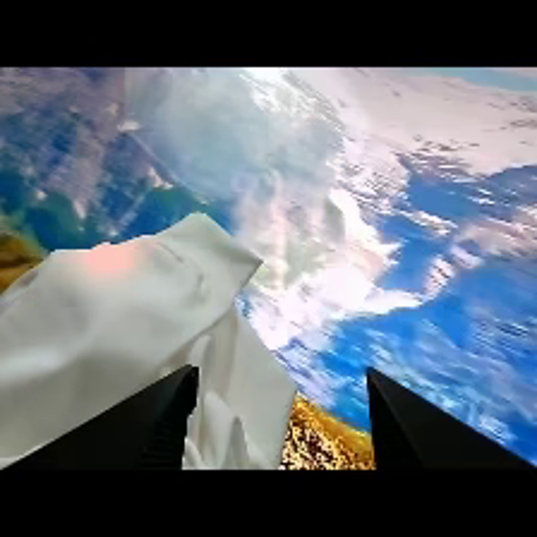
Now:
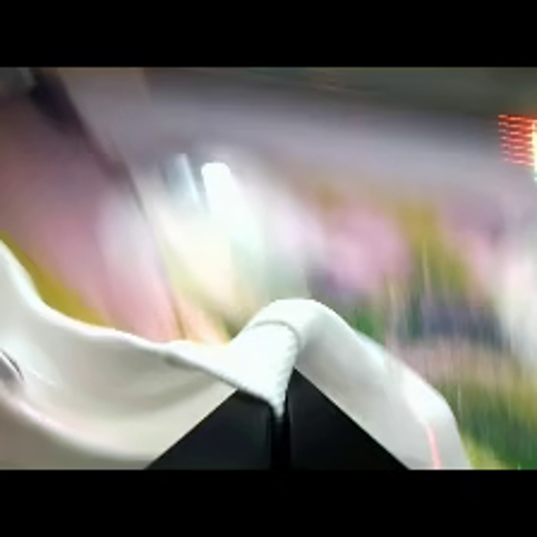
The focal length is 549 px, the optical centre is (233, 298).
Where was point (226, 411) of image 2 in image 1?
on the gripper
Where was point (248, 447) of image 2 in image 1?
on the gripper
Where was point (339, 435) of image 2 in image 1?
on the gripper
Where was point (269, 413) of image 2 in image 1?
on the gripper
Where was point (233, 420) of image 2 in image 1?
on the gripper
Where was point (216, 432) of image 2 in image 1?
on the gripper
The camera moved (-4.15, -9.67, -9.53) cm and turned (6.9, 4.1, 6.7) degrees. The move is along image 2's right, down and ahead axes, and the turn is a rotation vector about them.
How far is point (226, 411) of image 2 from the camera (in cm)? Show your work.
In image 1: it moves with the camera, so can't triangulate
Depth ≈ 13.0 cm
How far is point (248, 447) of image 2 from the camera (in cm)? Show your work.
In image 1: it moves with the camera, so can't triangulate
Depth ≈ 11.2 cm
